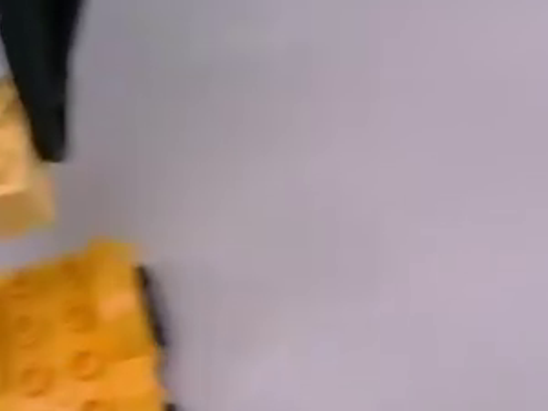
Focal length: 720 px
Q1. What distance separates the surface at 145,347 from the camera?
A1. Its depth is about 21.6 cm.

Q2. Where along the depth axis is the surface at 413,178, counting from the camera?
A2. Around 27.0 cm.

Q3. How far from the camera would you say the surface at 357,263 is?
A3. Roughly 25.2 cm.

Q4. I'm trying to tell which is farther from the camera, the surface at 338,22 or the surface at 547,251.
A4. The surface at 338,22 is farther.

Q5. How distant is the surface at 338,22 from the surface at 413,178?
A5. ~8.8 cm

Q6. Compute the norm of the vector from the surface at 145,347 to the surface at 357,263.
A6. 8.0 cm or so.

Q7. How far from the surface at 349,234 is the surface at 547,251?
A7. Roughly 7.1 cm.

